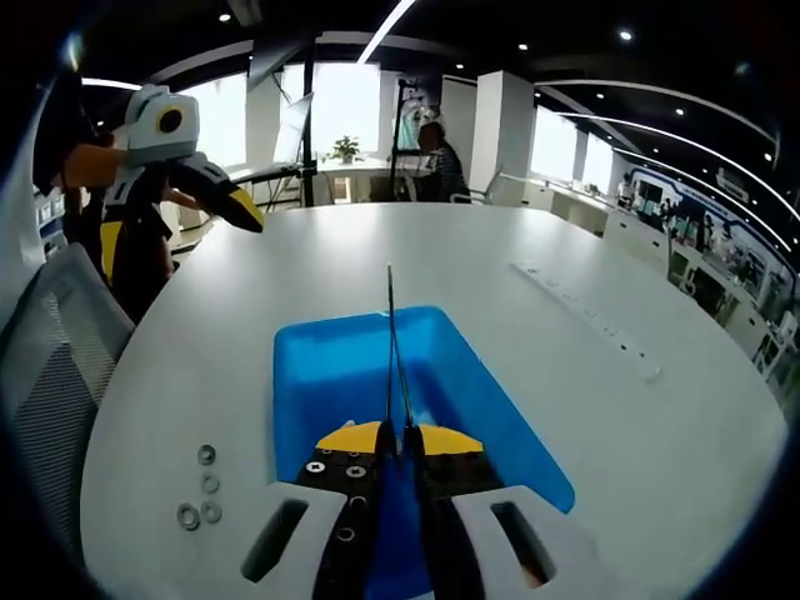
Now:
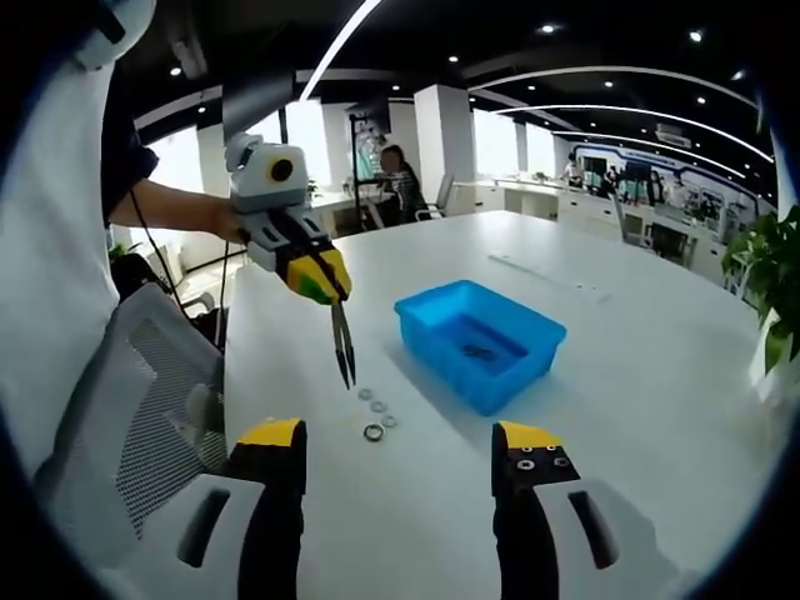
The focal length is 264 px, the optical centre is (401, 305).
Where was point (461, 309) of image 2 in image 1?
[418, 355]
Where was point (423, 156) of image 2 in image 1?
[476, 141]
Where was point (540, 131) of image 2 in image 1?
[601, 144]
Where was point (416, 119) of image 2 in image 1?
[476, 102]
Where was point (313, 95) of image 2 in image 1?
[371, 60]
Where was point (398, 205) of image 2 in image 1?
[439, 183]
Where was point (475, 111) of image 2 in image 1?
[539, 108]
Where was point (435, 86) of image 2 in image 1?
[501, 73]
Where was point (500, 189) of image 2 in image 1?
[549, 191]
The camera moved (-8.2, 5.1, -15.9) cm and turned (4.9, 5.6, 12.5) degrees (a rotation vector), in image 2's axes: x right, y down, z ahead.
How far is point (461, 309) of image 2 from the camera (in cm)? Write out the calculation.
In image 1: (418, 355)
Lens distortion: small
Without the rotation = (418, 355) rotated by (-4.9, -5.6, -12.5) degrees = (406, 376)
Shift in y = 376 − 309 = 67 px
Pixels from centre = 376 − 305 = 71 px
Depth = (focal length × move down − pixels from centre × move ahead) ÷ shift = (264 × 5.1 − 71 × (-15.9)) ÷ 67 = (1346.4 − (-1128.9)) ÷ 67 = 2475.3 ÷ 67 = 36.9 cm
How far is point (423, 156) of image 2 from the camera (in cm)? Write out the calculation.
In image 1: (476, 141)
Lens distortion: too large to triangulate
Estimated depth ≈ 408.5 cm
